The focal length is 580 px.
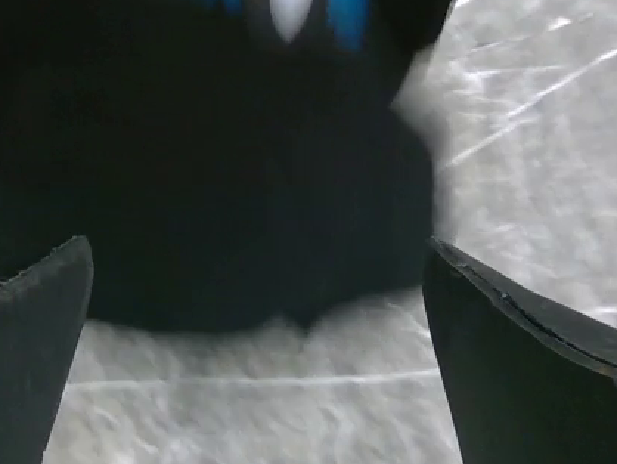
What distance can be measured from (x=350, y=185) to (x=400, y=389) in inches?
5.65

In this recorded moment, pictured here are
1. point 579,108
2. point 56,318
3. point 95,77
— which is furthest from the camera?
point 579,108

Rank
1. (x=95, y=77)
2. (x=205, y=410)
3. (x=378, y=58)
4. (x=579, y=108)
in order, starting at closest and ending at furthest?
(x=95, y=77)
(x=205, y=410)
(x=378, y=58)
(x=579, y=108)

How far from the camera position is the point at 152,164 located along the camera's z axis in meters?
0.342

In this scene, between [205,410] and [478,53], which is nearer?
[205,410]

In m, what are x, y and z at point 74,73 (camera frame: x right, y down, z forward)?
(-0.136, -0.092, 0.323)

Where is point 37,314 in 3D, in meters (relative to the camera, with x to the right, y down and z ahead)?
(-0.055, 0.017, 0.117)

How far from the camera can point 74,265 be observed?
137 mm

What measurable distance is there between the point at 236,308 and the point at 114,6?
0.647 feet

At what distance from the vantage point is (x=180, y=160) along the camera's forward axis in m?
0.348

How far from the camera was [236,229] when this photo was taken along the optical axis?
366 mm

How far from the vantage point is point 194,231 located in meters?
0.356

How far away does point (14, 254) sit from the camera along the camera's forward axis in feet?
1.060

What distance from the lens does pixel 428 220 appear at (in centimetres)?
42.9

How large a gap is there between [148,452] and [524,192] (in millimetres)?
329

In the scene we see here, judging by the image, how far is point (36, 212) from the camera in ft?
1.065

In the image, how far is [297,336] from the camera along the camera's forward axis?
0.386 metres

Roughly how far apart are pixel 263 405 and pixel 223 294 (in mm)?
74

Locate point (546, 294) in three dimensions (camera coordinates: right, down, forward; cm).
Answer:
(18.3, 4.7, 46.3)

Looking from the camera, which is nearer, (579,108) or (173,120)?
(173,120)

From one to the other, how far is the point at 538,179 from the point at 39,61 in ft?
1.224

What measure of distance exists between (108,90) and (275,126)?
0.106 meters

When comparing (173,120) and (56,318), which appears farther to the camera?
(173,120)
